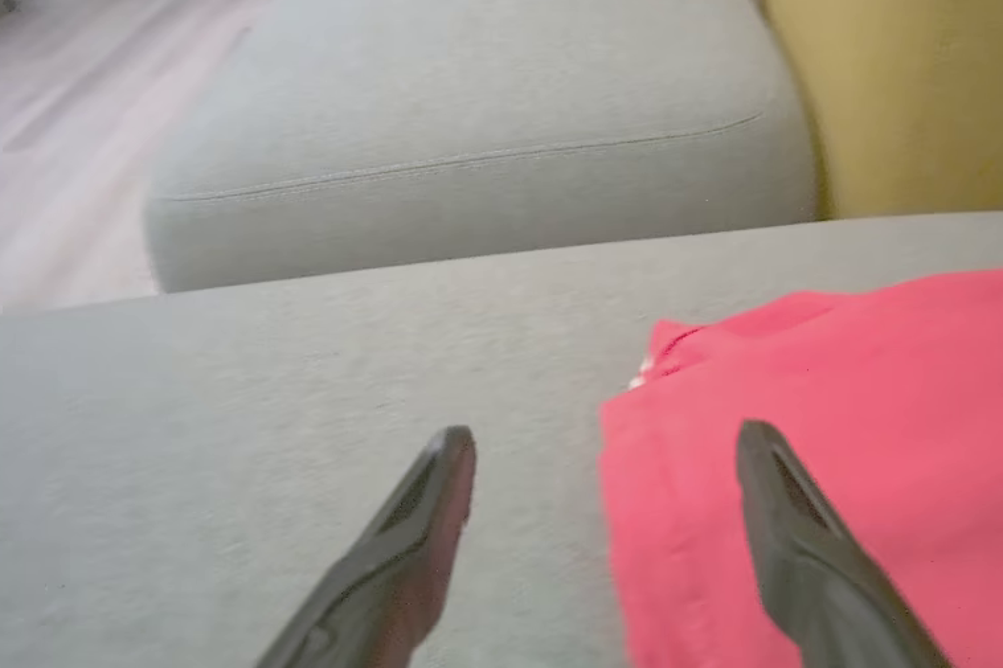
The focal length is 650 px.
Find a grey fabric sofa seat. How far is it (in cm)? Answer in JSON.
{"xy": [504, 86], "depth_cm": 50.1}
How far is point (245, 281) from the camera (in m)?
0.52
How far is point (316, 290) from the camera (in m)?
0.35
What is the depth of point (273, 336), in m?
0.31
